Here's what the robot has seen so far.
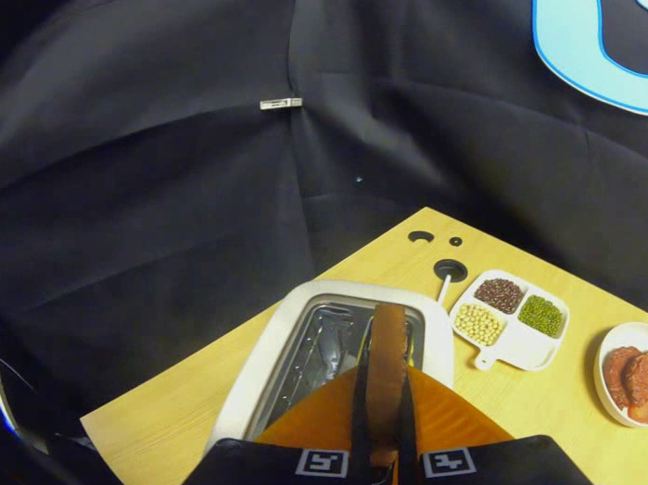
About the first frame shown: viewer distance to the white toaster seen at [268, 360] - 16.2 cm
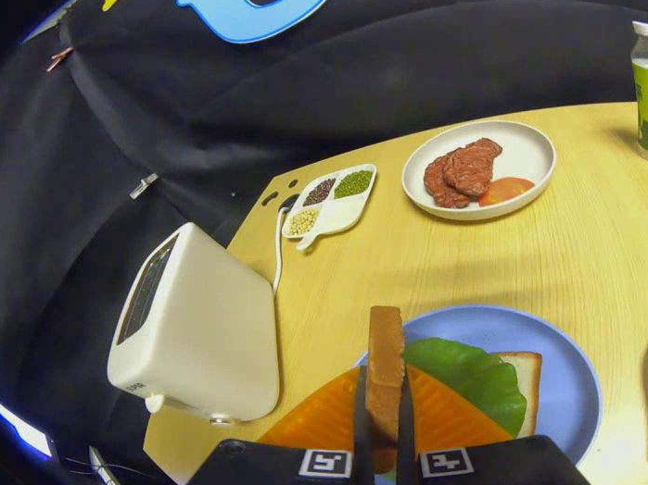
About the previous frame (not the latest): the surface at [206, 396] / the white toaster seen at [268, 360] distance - 18.9 cm
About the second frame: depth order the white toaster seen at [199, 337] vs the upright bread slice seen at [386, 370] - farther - the white toaster
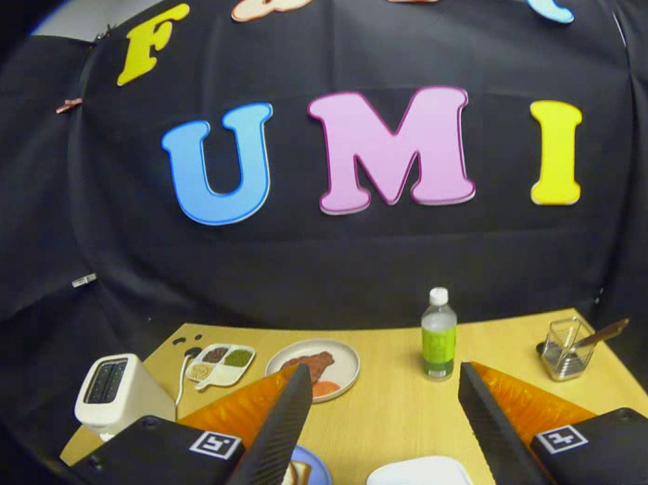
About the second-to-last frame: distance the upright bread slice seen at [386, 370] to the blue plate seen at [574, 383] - 13.6 cm
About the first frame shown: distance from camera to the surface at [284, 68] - 54.4 cm
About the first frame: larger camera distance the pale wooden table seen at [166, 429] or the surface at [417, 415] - the pale wooden table seen at [166, 429]
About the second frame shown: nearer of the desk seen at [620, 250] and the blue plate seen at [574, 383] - the blue plate
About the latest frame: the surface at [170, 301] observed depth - 88.7 cm
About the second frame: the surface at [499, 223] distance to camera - 26.6 cm
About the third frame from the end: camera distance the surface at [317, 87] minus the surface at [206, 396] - 30.2 cm
